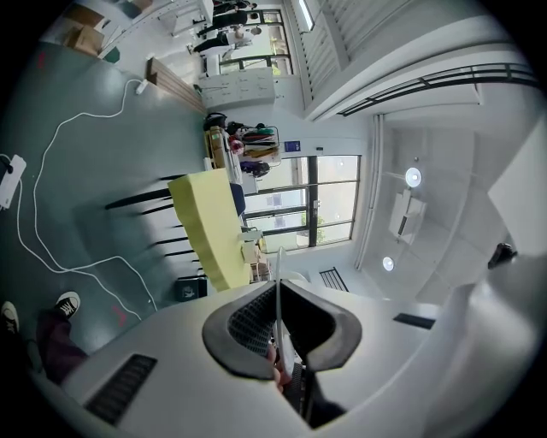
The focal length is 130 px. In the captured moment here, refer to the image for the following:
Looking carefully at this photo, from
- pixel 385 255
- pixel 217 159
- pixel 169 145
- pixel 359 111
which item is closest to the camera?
pixel 169 145

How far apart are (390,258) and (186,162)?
6.077 meters

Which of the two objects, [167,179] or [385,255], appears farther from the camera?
[385,255]

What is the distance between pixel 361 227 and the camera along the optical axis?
15.542ft

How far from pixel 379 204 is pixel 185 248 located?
5.633 meters

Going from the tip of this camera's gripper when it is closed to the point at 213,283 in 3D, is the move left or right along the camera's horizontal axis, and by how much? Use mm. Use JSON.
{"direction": "left", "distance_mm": 411}

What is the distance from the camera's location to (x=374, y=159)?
3.403m

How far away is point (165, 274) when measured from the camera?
951 mm

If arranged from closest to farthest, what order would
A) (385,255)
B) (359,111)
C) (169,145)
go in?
(169,145) → (359,111) → (385,255)

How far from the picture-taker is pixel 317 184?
4159 mm

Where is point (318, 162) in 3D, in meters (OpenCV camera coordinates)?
(1.404, -1.767, 3.894)

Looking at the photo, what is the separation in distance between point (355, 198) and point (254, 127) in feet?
14.181

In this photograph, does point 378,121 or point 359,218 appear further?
point 359,218

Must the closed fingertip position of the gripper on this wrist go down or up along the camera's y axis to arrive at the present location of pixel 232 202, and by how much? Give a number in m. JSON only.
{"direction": "up", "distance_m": 0.195}

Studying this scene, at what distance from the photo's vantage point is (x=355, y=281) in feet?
15.860

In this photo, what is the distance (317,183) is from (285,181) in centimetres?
107.6

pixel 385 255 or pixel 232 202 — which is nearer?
pixel 232 202

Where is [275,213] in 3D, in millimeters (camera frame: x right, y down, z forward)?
(23, -140, 4491)

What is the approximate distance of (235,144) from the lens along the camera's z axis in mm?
2360

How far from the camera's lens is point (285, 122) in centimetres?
307.9

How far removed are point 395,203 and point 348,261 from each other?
3.463 meters

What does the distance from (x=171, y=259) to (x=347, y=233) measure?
6027 millimetres

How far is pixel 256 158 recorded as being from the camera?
3133 millimetres

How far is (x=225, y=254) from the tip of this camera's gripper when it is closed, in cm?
83.1

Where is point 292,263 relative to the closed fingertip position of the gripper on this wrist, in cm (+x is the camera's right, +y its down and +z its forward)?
(73.6, 189.9, 510.9)

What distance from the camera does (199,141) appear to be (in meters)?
1.890

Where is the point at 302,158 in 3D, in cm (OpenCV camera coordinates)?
(88.1, -185.2, 381.9)
